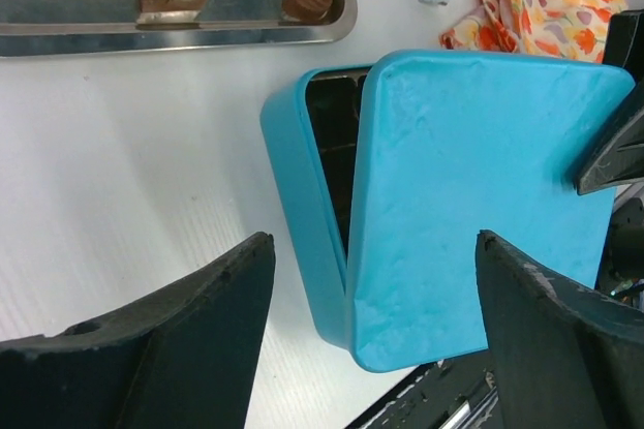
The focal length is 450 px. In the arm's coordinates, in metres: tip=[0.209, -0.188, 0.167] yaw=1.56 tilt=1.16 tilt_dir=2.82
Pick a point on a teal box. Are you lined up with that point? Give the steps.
Teal box: pixel (428, 145)
Where the gripper would land, going straight down: (227, 250)
Offset right in the picture ≈ 0.066 m
Offset up in the picture ≈ 0.052 m
Picture right, in the arm's axes = (cos(yaw), sin(yaw)) = (cos(1.56), sin(1.56)) = (0.011, 1.000)
Picture up, in the arm's axes = (-sin(yaw), cos(yaw)) = (-1.000, 0.011)
Move = offset right × picture right + offset up × picture up = 0.066 × (0.011, 1.000) + 0.052 × (-1.000, 0.011) = (-0.051, 0.067) m
Goal = tip + move = (0.209, -0.188) + (-0.051, 0.067) = (0.158, -0.121) m
Length of the move = √((-0.051)² + 0.067²) = 0.084 m
Lined up (within 0.02 m)? 0.084 ≥ 0.02, so no
